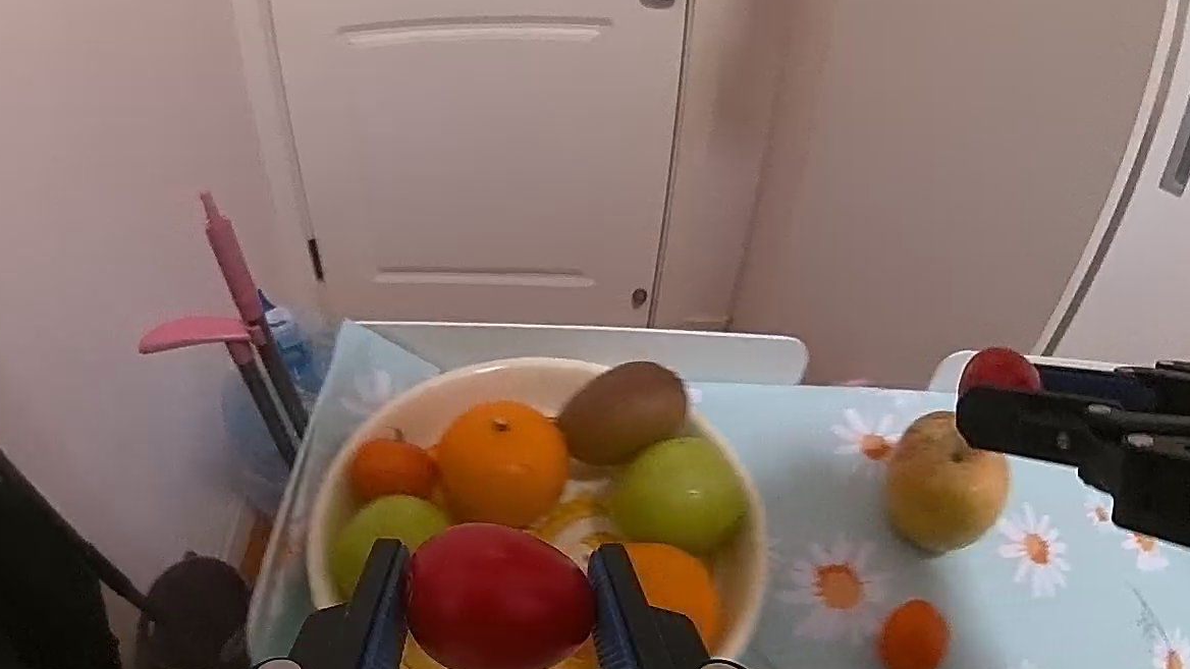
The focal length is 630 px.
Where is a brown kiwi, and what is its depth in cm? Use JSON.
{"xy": [628, 407], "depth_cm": 27.4}
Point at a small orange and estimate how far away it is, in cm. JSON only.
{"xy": [503, 458], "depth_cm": 26.1}
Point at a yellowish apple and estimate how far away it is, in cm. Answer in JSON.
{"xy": [944, 486], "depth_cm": 24.3}
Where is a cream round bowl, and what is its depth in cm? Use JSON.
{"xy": [424, 412], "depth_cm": 30.6}
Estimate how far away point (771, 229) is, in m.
1.068
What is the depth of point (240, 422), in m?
0.866
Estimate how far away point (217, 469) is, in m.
1.007
